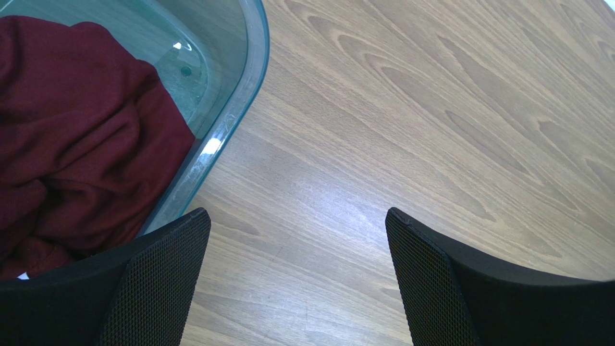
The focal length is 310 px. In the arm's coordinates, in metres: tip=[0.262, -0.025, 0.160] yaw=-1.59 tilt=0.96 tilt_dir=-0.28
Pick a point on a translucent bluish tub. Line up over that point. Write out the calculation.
Translucent bluish tub: at (253, 72)
Where the gripper would land: (248, 204)
Error right in the picture: about -0.010 m
Error up in the picture: about 0.092 m
Picture right, in the arm's axes = (cos(yaw), sin(yaw)) = (cos(-1.59), sin(-1.59)) = (-0.019, -1.000)
Picture up, in the arm's axes = (-sin(yaw), cos(yaw)) = (1.000, -0.019)
Move = error right * picture right + error up * picture up = -0.010 * (-0.019, -1.000) + 0.092 * (1.000, -0.019) = (0.092, 0.008) m
Target = tip + move = (0.262, -0.025) + (0.092, 0.008) = (0.354, -0.017) m
Distance to move = sqrt(0.092^2 + 0.008^2) = 0.092 m
Lined up already (within 0.02 m)? 0.092 >= 0.02, so no
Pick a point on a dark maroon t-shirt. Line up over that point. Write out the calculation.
Dark maroon t-shirt: at (72, 143)
Where the gripper would land: (248, 204)
Error right in the picture: about -0.118 m
Error up in the picture: about 0.042 m
Picture right, in the arm's axes = (cos(yaw), sin(yaw)) = (cos(-1.59), sin(-1.59)) = (-0.019, -1.000)
Picture up, in the arm's axes = (-sin(yaw), cos(yaw)) = (1.000, -0.019)
Move = error right * picture right + error up * picture up = -0.118 * (-0.019, -1.000) + 0.042 * (1.000, -0.019) = (0.044, 0.117) m
Target = tip + move = (0.262, -0.025) + (0.044, 0.117) = (0.306, 0.092) m
Distance to move = sqrt(0.044^2 + 0.117^2) = 0.125 m
Lined up already (within 0.02 m)? 0.125 >= 0.02, so no
